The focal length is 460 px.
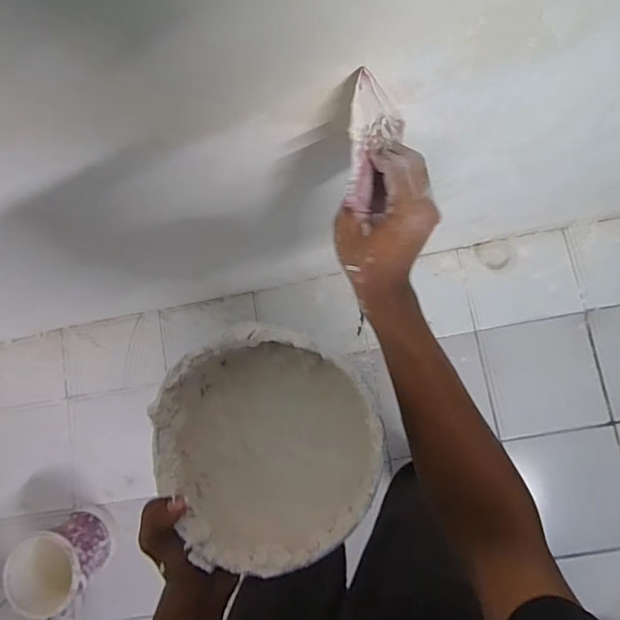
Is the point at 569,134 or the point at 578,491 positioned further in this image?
the point at 578,491

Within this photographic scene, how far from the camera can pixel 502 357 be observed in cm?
122.5

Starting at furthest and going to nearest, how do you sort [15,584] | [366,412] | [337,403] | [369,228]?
[15,584] > [337,403] > [366,412] > [369,228]

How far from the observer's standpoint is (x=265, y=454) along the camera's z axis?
1.500ft

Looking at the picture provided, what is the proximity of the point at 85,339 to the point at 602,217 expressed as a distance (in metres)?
1.44

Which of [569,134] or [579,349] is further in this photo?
[579,349]

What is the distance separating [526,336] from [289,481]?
38.67 inches

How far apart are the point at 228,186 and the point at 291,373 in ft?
0.71

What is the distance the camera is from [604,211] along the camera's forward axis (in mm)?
1157

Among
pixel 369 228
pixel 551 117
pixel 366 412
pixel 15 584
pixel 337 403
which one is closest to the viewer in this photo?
pixel 369 228

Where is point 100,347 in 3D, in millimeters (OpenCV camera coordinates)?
(-578, 95, 1346)

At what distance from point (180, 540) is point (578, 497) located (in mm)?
1234

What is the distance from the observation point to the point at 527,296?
1.22 m

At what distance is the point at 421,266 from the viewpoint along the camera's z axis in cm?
126.6

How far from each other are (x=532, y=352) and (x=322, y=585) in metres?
0.79

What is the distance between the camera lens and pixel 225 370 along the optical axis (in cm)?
47.4

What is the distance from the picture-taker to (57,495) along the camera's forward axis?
141.2 cm

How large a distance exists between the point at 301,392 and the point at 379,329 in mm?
119

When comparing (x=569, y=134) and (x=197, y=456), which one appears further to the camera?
(x=569, y=134)

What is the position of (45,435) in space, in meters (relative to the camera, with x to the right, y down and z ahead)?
(-0.731, 0.340, 1.390)

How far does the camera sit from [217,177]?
481 millimetres

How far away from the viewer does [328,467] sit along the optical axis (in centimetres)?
43.5

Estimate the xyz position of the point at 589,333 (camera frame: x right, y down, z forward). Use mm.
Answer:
(732, 57, 1186)
